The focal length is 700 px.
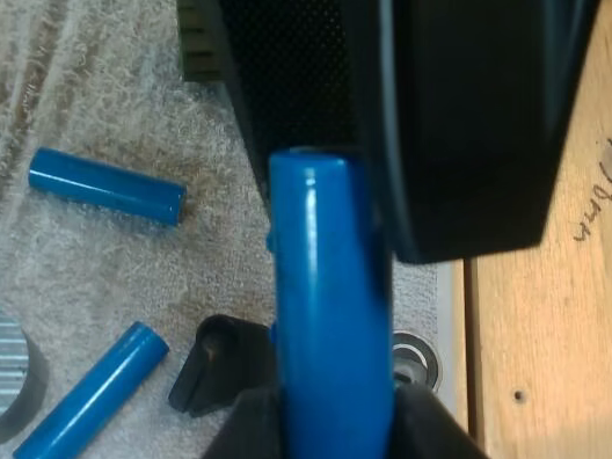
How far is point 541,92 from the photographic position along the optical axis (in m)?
0.073

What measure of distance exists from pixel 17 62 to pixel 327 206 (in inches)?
11.84

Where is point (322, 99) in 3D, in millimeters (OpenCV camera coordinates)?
(3, -22, 117)

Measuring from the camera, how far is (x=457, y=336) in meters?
0.308

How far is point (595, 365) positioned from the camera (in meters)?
0.308

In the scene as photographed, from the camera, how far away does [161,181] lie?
306mm

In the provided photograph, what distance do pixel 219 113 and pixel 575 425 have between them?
0.211m

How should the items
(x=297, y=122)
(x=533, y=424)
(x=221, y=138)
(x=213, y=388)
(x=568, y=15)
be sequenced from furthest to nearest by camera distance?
(x=221, y=138), (x=533, y=424), (x=213, y=388), (x=297, y=122), (x=568, y=15)

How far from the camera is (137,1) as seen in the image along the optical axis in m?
0.361

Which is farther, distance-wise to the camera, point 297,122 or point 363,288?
point 297,122

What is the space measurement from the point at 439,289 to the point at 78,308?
0.155 meters

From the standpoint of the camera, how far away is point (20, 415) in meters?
0.258

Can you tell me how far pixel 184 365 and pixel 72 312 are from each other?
0.179ft

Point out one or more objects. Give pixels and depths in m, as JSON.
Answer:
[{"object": "blue cylinder", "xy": [327, 284], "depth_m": 0.084}]

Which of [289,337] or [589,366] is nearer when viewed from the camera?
[289,337]

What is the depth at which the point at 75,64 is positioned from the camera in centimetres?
34.1

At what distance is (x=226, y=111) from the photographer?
0.340m

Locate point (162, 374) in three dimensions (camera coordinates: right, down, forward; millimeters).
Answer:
(-57, 58, 283)
